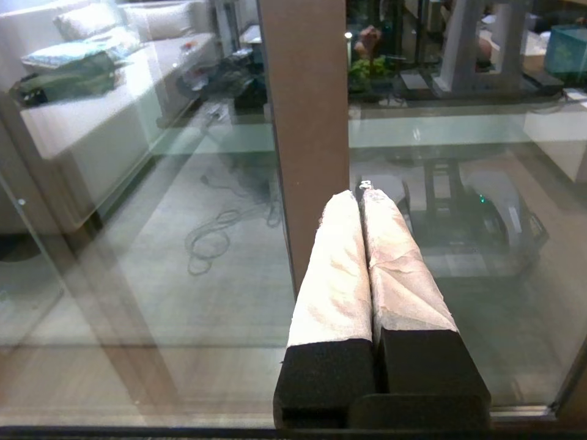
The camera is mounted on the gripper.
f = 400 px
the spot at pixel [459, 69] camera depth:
44.6cm
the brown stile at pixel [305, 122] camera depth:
45.2cm
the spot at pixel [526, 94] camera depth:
45.8cm
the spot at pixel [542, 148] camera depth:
49.8cm
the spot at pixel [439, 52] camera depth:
43.6cm
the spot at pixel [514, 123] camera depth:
48.3cm
